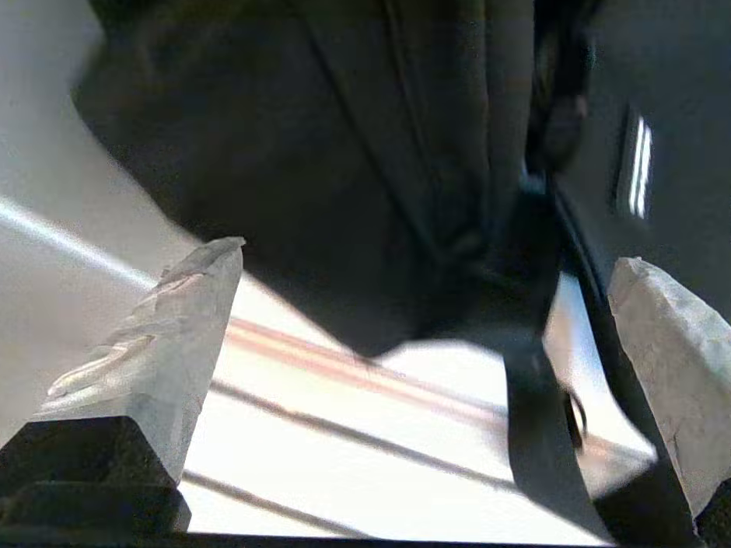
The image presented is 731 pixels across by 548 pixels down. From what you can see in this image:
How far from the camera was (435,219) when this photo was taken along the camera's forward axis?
0.552ft

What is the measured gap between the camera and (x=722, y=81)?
25.4 cm

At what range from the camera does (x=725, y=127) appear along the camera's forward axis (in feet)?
0.838

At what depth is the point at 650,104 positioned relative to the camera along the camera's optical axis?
211mm

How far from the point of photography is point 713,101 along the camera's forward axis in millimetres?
254

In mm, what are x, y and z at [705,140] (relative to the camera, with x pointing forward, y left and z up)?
(255, -177, 69)

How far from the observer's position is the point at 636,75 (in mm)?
204

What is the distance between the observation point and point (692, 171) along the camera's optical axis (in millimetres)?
252

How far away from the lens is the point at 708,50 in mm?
251

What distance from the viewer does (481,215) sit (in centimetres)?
16.5
